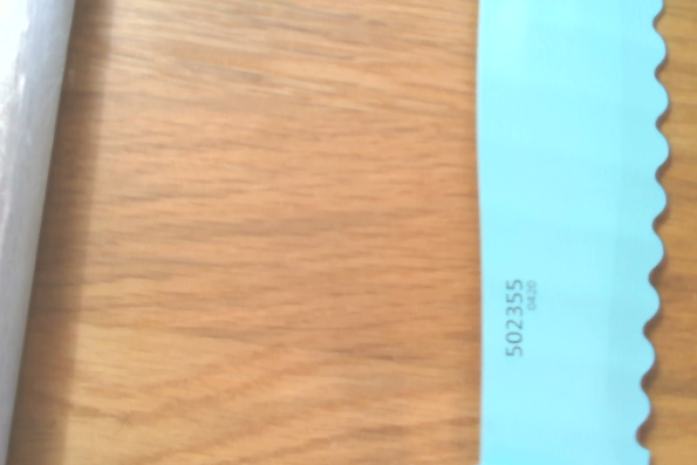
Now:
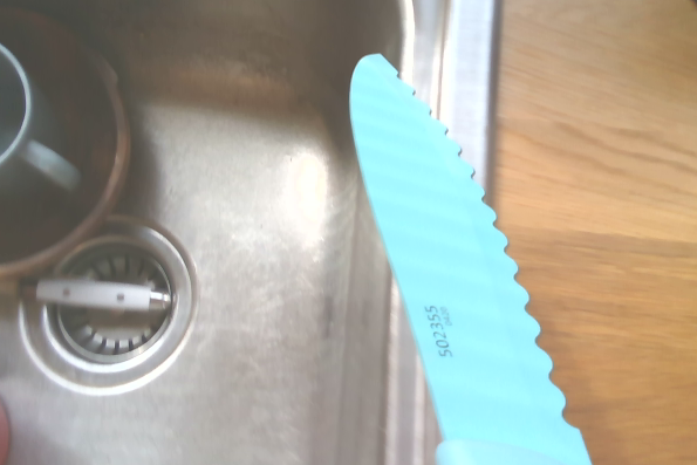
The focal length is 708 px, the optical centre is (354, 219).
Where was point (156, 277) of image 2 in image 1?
out of view
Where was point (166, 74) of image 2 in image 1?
out of view
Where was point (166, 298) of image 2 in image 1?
out of view
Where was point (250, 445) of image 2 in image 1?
out of view
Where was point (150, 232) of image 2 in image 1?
out of view
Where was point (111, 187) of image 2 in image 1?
out of view
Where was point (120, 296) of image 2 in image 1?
out of view
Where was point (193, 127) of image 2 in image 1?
out of view
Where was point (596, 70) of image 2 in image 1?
out of view
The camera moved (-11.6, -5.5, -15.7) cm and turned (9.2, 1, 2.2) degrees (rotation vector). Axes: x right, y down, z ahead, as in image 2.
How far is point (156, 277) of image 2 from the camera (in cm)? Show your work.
Match in image 1: out of view, so can't triangulate
Depth ~ 48.6 cm
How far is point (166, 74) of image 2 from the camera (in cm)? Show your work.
Match in image 1: out of view, so can't triangulate
Depth ~ 50.5 cm
